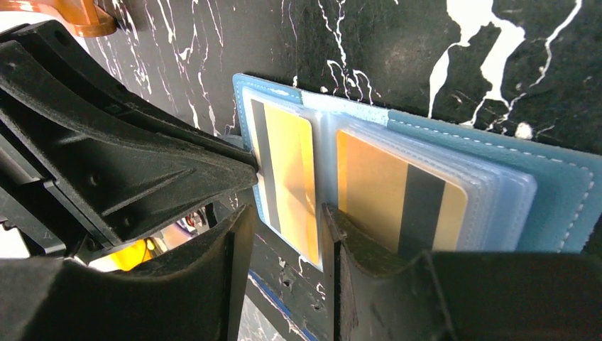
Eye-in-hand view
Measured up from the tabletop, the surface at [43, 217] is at 4.3 inches.
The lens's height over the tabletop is 3.5 inches.
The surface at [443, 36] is 0.0 inches above the tabletop.
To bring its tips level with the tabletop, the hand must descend 0.8 inches.
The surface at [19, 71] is 3.6 inches above the tabletop.
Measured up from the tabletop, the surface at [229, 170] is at 1.1 inches.
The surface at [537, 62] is 0.0 inches above the tabletop.
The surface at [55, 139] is 3.6 inches above the tabletop.
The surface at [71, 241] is 4.1 inches above the tabletop.
